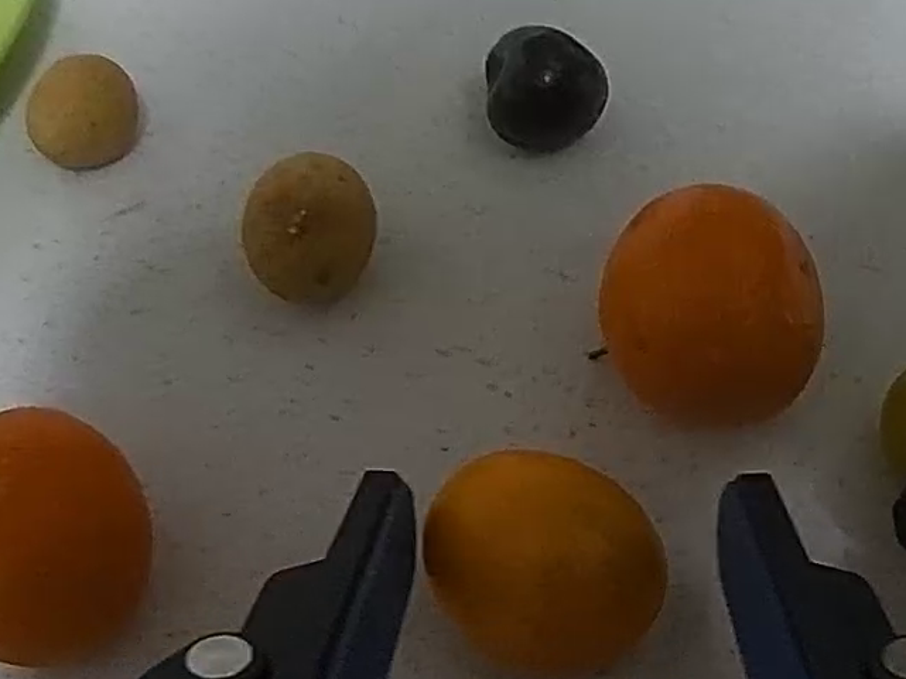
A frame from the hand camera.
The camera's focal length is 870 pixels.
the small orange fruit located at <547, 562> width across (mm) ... 29
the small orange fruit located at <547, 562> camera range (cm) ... 11
